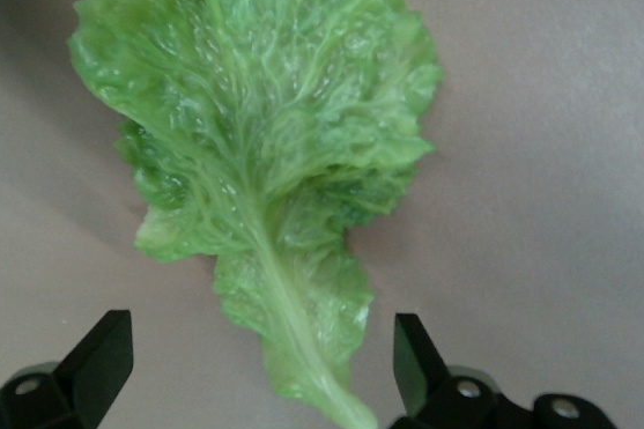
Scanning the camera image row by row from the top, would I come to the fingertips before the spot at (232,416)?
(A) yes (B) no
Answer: (A) yes
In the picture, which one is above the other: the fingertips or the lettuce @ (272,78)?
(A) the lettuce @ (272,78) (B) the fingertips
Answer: (A) the lettuce @ (272,78)
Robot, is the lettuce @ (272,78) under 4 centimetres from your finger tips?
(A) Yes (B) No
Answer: (B) No
